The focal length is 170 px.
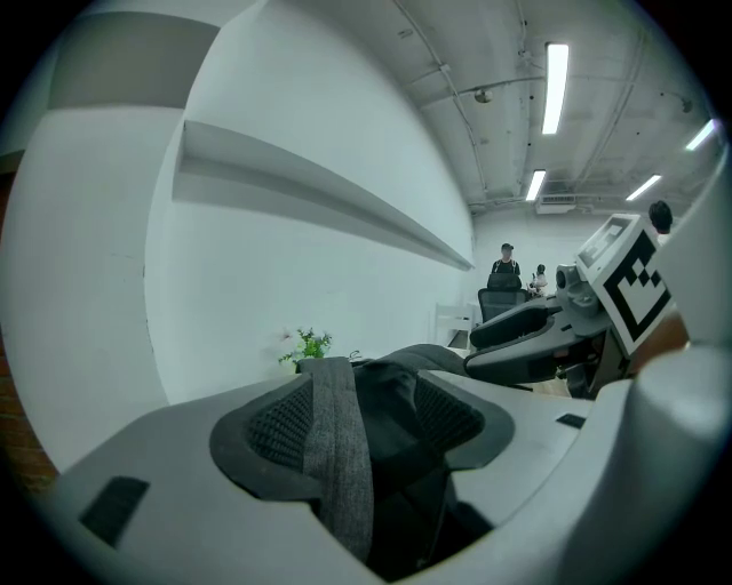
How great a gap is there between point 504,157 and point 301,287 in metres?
3.88

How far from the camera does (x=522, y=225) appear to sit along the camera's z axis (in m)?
3.38

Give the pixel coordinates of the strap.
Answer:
(337, 447)

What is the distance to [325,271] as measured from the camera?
0.74 metres

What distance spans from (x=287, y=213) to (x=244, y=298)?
346 mm

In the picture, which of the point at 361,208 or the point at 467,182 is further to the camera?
the point at 467,182

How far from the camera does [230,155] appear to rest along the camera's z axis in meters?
0.36

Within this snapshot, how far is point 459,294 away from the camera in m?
3.09

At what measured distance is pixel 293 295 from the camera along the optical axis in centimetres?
62.8

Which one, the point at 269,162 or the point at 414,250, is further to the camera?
the point at 414,250

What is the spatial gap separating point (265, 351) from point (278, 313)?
0.14 meters

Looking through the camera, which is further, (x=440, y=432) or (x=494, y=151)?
(x=494, y=151)

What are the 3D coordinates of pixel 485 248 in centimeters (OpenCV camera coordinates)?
(312.4, -113.4, 397.3)

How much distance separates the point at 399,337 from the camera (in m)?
1.30

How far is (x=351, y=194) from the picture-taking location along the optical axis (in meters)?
0.73

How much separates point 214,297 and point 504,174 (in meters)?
4.58

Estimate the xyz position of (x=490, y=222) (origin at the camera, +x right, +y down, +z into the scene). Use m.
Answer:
(3.277, -1.846, 3.858)

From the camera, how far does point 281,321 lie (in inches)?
23.42
